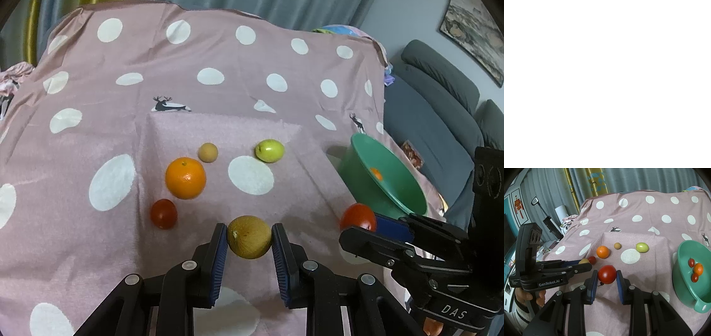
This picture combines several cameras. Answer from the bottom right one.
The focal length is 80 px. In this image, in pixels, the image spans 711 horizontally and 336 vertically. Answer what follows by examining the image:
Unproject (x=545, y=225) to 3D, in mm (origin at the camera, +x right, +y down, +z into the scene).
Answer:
(-1550, -659, 1413)

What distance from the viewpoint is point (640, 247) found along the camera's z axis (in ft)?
0.83

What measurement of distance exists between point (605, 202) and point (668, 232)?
491 mm

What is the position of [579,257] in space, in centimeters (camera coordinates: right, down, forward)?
(-10.9, 1.9, 29.6)

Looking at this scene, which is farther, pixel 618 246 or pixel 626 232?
pixel 626 232

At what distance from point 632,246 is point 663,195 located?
50.3cm

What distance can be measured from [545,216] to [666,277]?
2.03 meters

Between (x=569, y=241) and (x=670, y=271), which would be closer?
(x=670, y=271)

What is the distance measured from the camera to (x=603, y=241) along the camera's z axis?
0.35 m

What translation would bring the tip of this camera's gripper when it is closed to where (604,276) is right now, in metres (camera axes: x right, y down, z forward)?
(-0.006, -0.003, -0.025)

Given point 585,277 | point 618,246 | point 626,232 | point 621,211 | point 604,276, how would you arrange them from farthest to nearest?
1. point 621,211
2. point 626,232
3. point 618,246
4. point 585,277
5. point 604,276

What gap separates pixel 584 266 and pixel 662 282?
0.18 meters

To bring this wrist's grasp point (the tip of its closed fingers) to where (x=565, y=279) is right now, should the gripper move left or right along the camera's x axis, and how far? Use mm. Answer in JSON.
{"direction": "left", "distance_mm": 62}

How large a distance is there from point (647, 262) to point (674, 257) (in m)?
0.11

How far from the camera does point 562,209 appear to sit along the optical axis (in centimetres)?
90.6

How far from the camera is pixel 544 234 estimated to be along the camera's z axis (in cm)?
164.2

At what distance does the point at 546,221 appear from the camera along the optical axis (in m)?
0.96

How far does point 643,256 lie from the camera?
0.25m

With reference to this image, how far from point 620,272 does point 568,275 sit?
3.18 inches

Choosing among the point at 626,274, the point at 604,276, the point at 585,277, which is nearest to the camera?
the point at 604,276

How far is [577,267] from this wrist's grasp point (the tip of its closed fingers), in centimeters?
5.9

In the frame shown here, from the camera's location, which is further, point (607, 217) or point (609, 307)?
point (607, 217)

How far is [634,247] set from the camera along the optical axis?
294mm

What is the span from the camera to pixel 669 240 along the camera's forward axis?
0.843 ft

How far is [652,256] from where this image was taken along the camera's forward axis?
234 mm

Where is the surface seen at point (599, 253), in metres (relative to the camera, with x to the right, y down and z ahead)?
(-0.028, 0.002, 0.272)

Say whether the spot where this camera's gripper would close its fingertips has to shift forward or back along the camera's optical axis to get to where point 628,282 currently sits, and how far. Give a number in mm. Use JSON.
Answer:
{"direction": "back", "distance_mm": 39}
